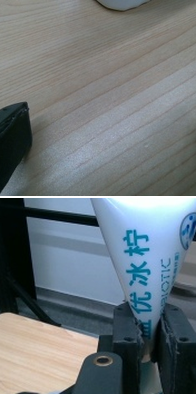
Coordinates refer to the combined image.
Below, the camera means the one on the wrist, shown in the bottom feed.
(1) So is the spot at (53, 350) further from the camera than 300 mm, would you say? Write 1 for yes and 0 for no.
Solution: 1
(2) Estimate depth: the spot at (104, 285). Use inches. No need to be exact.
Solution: 62 in.
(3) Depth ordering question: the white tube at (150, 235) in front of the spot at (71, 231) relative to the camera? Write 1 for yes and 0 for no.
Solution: 1
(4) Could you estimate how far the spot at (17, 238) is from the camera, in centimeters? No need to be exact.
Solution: 141 cm.
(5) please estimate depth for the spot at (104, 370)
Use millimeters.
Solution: 65 mm.
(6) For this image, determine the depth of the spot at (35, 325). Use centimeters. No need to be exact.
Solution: 60 cm.
